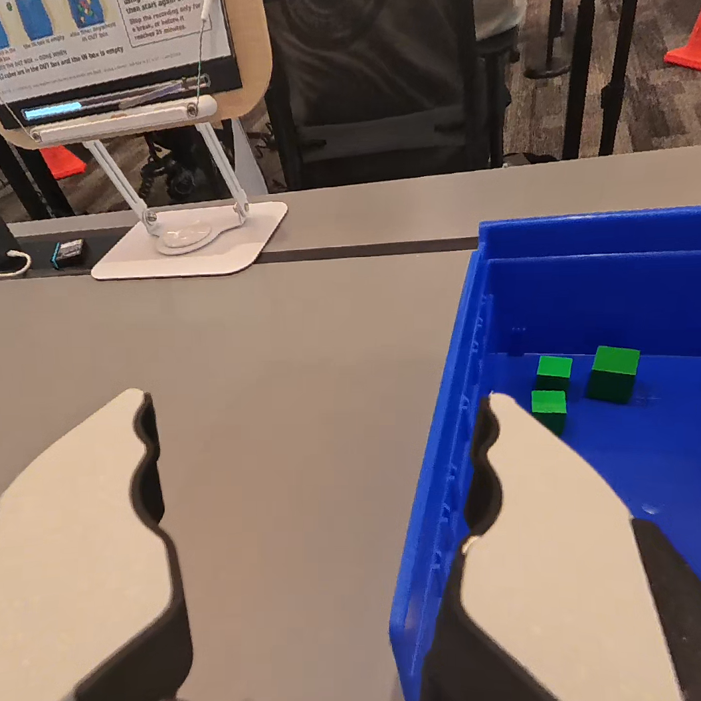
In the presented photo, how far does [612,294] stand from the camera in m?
0.374

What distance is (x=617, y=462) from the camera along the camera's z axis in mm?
324

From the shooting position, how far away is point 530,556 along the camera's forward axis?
0.078 metres

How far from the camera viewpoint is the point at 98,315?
0.592 m

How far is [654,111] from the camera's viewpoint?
2605 mm

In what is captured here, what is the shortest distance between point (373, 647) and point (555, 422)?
0.178 metres

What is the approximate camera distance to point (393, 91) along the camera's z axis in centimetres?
129.8

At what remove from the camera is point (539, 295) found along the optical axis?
38.8cm

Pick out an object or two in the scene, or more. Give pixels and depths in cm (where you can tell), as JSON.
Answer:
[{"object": "blue bin", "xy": [434, 585]}, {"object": "white stand", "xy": [191, 236], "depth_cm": 67.9}]

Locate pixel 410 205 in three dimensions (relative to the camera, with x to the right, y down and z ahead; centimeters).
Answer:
(6.7, -15.4, 65.1)

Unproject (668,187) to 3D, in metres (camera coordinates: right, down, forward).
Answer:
(0.306, -0.147, 0.571)

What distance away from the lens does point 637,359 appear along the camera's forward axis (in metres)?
0.353
